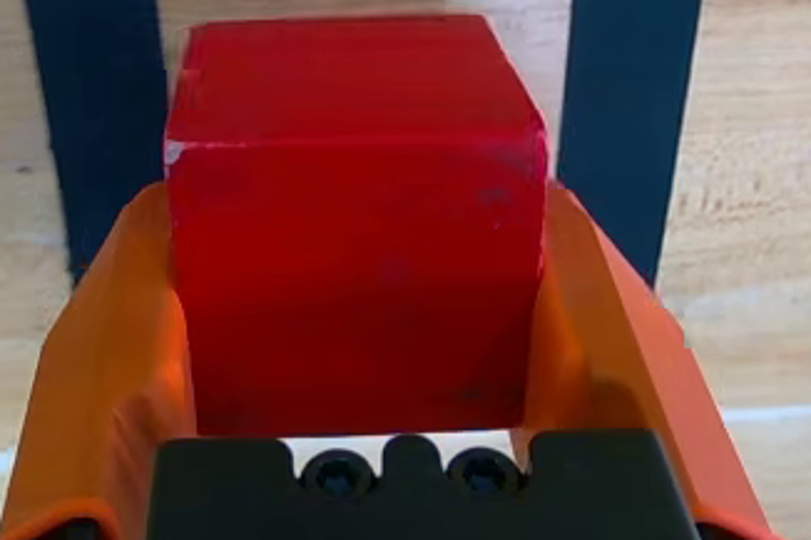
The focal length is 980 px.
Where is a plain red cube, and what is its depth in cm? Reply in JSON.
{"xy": [354, 162], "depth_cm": 10.6}
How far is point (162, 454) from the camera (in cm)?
8.0
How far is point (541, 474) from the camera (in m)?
0.077
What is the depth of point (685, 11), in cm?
14.9
